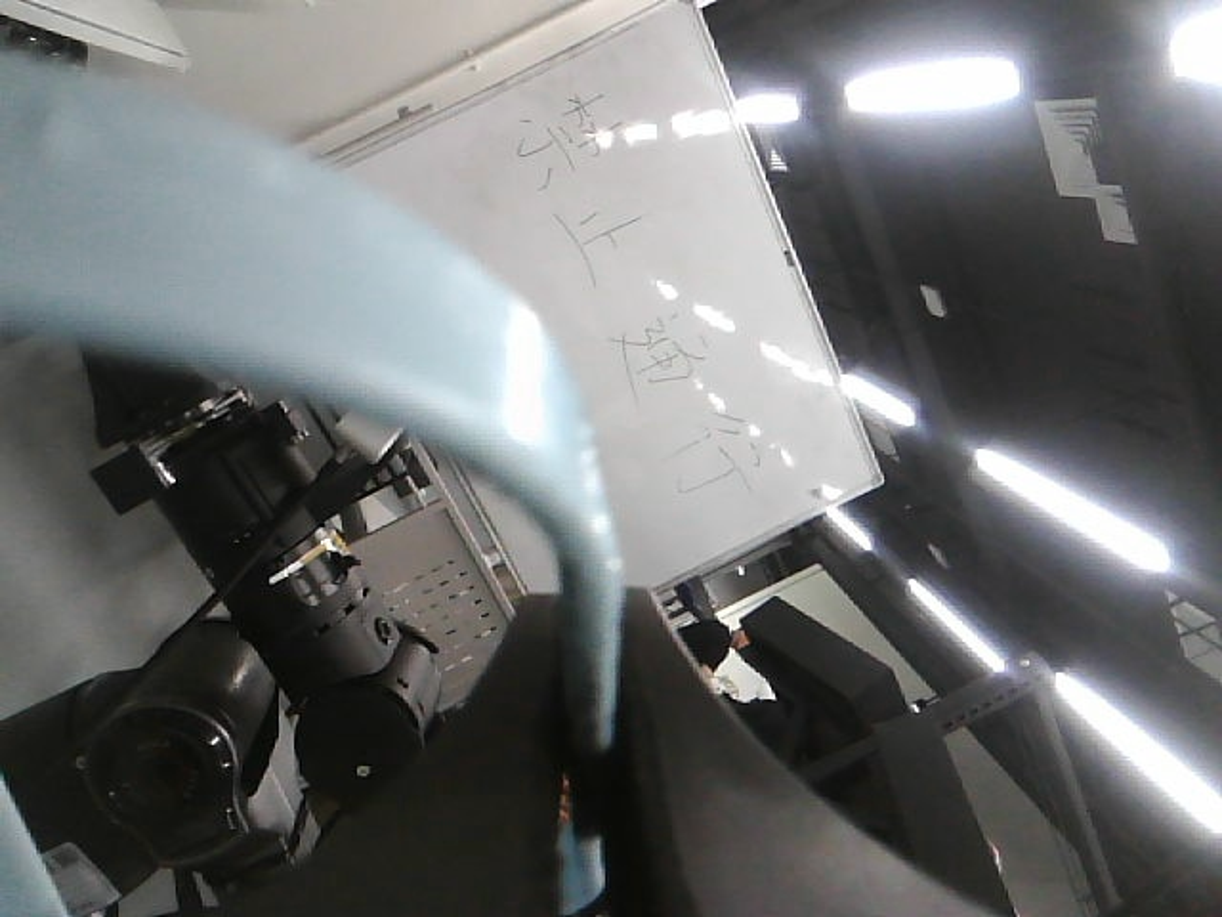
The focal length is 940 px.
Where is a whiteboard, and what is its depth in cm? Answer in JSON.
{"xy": [600, 176], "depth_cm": 198.1}
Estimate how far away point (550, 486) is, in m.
0.078
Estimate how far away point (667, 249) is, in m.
2.031
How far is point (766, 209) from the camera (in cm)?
204.4
